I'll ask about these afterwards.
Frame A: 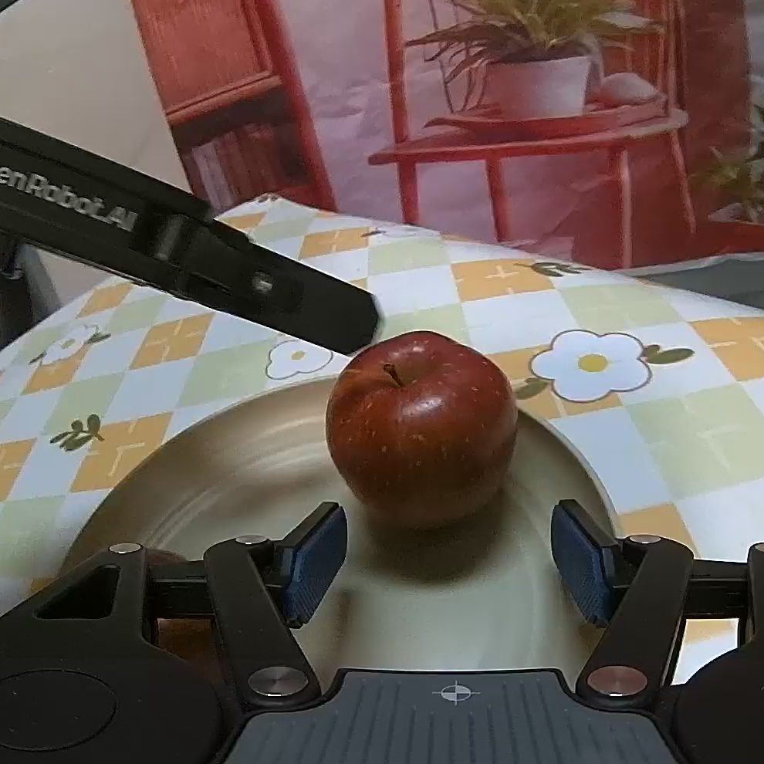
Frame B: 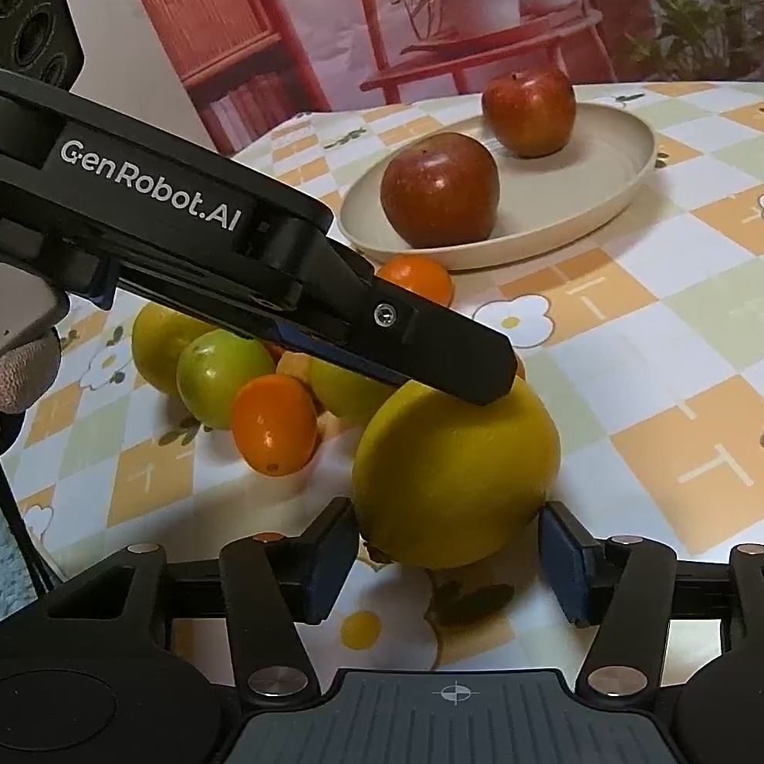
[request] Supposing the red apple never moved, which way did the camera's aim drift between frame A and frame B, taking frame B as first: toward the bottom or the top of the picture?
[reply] The top.
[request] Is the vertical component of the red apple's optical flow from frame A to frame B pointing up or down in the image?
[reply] Up.
